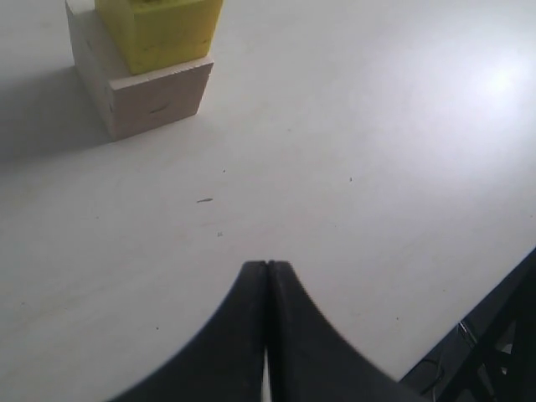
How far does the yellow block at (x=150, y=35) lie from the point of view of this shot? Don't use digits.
Twenty-six centimetres.
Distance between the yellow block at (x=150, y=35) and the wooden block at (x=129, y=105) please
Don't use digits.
Seven centimetres.
